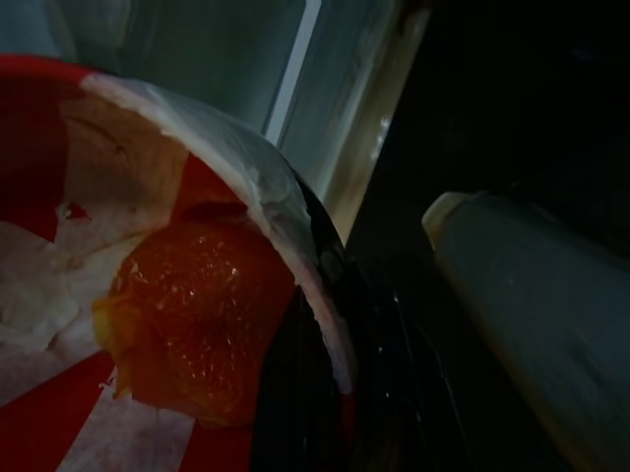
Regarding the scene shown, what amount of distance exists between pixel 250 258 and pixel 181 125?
0.173 feet

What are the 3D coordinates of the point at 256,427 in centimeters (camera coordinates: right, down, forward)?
(-1.0, 3.2, 6.5)

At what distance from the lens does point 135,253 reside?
114 mm

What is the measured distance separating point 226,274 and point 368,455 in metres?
0.06

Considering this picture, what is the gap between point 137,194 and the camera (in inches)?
4.69

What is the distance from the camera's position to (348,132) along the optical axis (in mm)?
668

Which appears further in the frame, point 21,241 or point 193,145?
point 21,241

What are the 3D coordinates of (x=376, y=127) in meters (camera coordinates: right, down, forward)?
(0.099, -0.184, 0.683)

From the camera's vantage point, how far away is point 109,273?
12.9 cm

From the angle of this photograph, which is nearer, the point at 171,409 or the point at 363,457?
the point at 363,457

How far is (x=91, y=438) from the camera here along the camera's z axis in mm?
127

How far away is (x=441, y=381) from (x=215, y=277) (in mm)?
66

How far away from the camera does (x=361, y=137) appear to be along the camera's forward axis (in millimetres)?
679

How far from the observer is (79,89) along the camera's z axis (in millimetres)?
70

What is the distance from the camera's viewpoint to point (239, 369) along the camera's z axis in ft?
0.37

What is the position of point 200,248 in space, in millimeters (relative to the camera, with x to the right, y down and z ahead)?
(-33, 4, 111)

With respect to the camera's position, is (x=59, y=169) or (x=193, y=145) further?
(x=59, y=169)

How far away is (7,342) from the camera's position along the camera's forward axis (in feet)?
0.41

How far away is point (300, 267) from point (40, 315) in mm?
107

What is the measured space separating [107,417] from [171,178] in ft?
0.27
